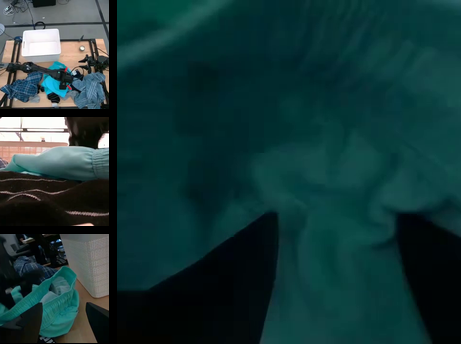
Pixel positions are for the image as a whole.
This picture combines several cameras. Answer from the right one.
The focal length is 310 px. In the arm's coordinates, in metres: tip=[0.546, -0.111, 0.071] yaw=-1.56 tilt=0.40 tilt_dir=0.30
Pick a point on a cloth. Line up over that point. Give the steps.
Cloth: pixel (333, 207)
Spot straight below the gripper: (342, 223)
Error right in the image: about -0.004 m
Error up in the image: about 0.006 m
Image right, in the arm's axes = (cos(yaw), sin(yaw)) = (cos(-1.56), sin(-1.56)) = (0.011, -1.000)
Image up, in the arm's axes = (-sin(yaw), cos(yaw)) = (1.000, 0.011)
Move = error right * image right + error up * image up = -0.004 * (0.011, -1.000) + 0.006 * (1.000, 0.011) = (0.006, 0.004) m
New position = tip + move = (0.546, -0.111) + (0.006, 0.004) = (0.552, -0.107) m
Length of the move = sqrt(0.006^2 + 0.004^2) = 0.007 m
Lined up before the move (within 0.02 m)? 0.007 < 0.02, so yes
